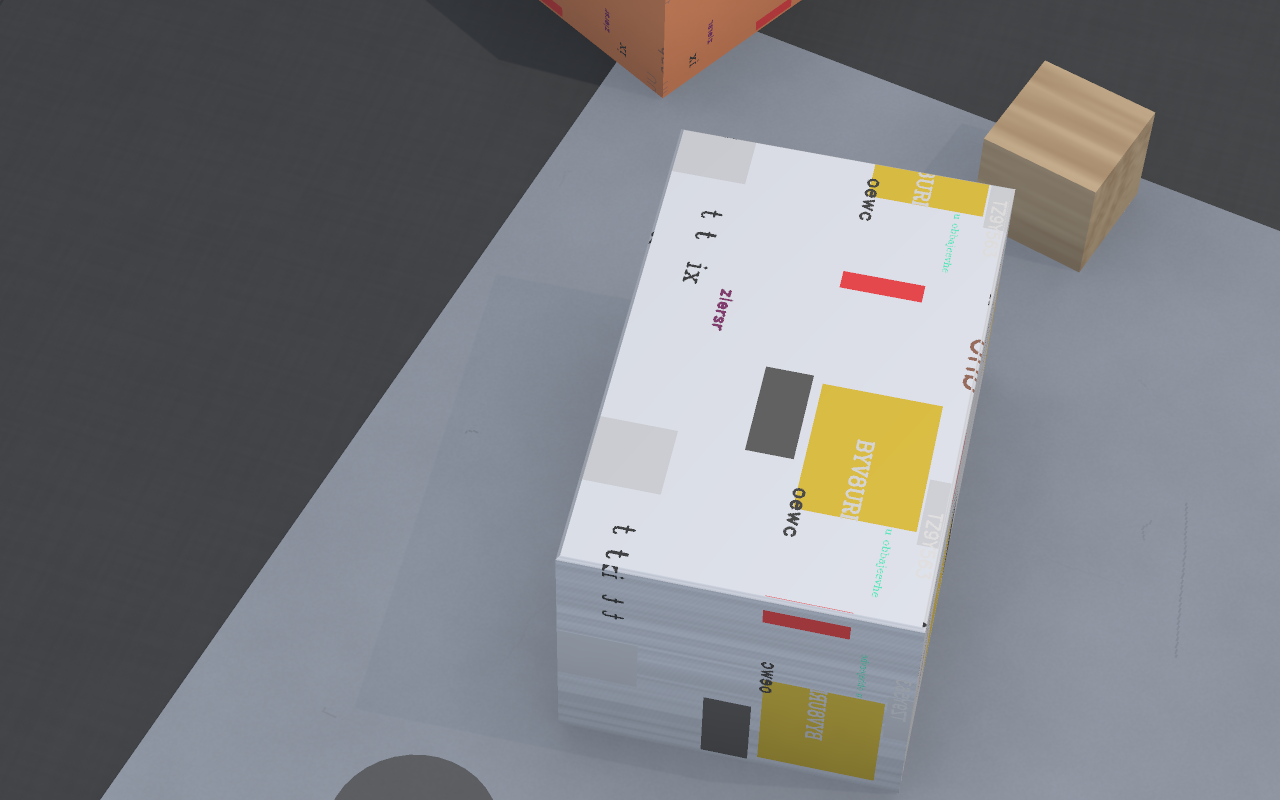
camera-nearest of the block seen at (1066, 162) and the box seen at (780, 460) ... The box
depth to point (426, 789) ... 53.0 cm
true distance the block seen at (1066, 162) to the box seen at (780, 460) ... 14.2 cm
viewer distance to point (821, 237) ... 68.0 cm
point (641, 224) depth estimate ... 76.9 cm
